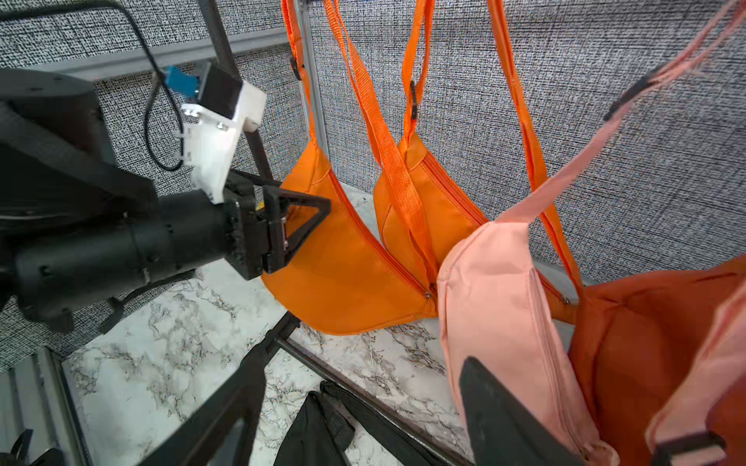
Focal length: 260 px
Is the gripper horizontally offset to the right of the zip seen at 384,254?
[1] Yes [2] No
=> [2]
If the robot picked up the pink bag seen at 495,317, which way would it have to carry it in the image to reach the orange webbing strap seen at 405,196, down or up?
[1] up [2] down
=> [1]
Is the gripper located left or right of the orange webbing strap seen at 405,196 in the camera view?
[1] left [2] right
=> [1]
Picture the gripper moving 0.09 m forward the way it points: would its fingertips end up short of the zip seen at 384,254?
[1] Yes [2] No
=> [1]
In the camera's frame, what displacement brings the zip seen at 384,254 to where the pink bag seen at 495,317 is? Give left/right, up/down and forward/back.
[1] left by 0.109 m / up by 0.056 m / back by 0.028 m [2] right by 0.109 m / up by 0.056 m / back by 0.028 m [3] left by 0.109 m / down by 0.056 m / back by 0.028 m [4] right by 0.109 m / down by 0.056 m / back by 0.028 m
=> [4]
